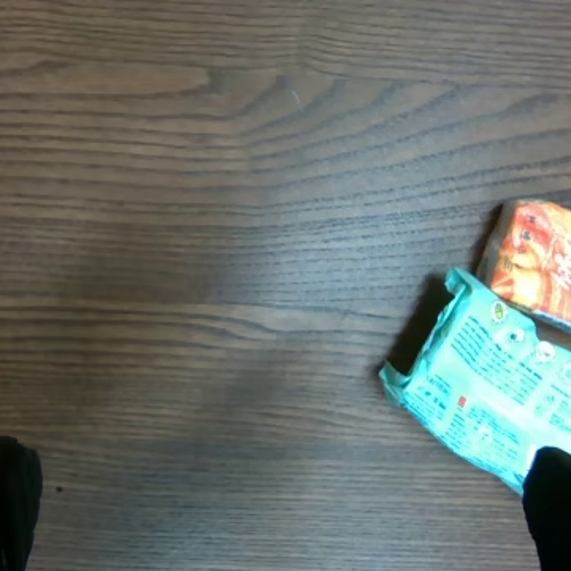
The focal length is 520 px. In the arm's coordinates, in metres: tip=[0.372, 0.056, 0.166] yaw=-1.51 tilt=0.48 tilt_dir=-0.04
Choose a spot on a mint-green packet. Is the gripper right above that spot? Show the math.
Mint-green packet: at (503, 394)
Where the gripper would land: (259, 360)
Gap right in the image ≈ 0.118 m
Gap up in the image ≈ -0.014 m
Image right, in the arm's axes = (cos(yaw), sin(yaw)) = (cos(-1.51), sin(-1.51)) = (0.061, -0.998)
Image up, in the arm's axes = (-sin(yaw), cos(yaw)) = (0.998, 0.061)
Move = gap right × image right + gap up × image up = 0.118 × (0.061, -0.998) + (-0.014) × (0.998, 0.061) = (-0.007, -0.119) m
Goal = tip + move = (0.372, 0.056) + (-0.007, -0.119) = (0.365, -0.063) m
Distance to move = √((-0.007)² + (-0.119)²) = 0.119 m
Lined up (within 0.02 m)? 0.119 ≥ 0.02, so no
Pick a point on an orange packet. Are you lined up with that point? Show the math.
Orange packet: at (567, 264)
Where the gripper would land: (259, 360)
Gap right in the image ≈ 0.148 m
Gap up in the image ≈ 0.049 m
Image right, in the arm's axes = (cos(yaw), sin(yaw)) = (cos(-1.51), sin(-1.51)) = (0.061, -0.998)
Image up, in the arm's axes = (-sin(yaw), cos(yaw)) = (0.998, 0.061)
Move = gap right × image right + gap up × image up = 0.148 × (0.061, -0.998) + 0.049 × (0.998, 0.061) = (0.058, -0.145) m
Goal = tip + move = (0.372, 0.056) + (0.058, -0.145) = (0.430, -0.089) m
Distance to move = √(0.058² + (-0.145)²) = 0.156 m
Lined up (within 0.02 m)? 0.156 ≥ 0.02, so no
